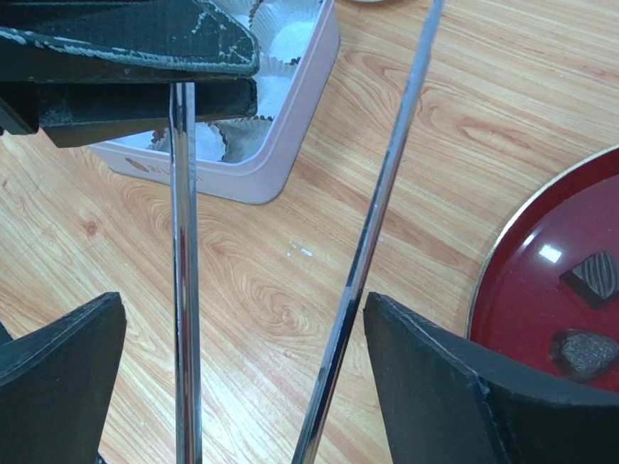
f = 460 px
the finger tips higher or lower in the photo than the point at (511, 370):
Higher.
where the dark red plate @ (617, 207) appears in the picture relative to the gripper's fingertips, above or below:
Above.
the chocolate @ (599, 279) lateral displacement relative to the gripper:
204 mm to the right.
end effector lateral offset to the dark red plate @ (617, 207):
235 mm to the right.
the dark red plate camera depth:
284 mm.
